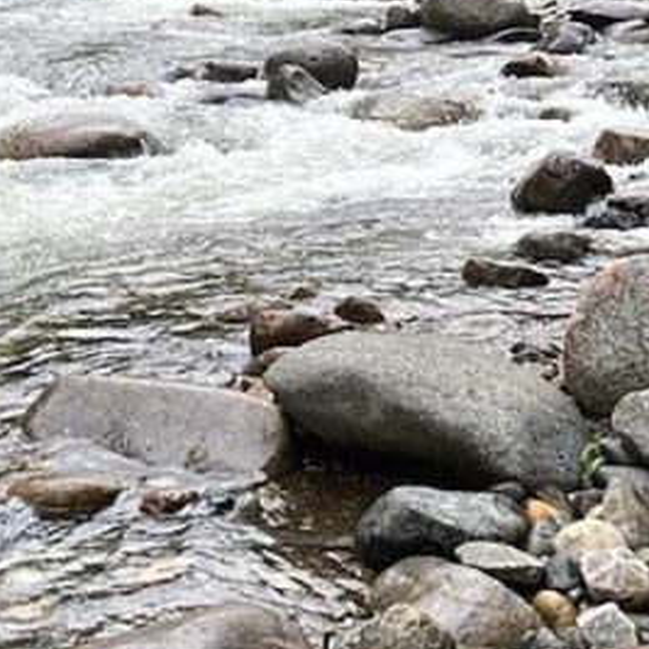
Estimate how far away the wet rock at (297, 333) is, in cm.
560.9
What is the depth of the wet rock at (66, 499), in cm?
429.7
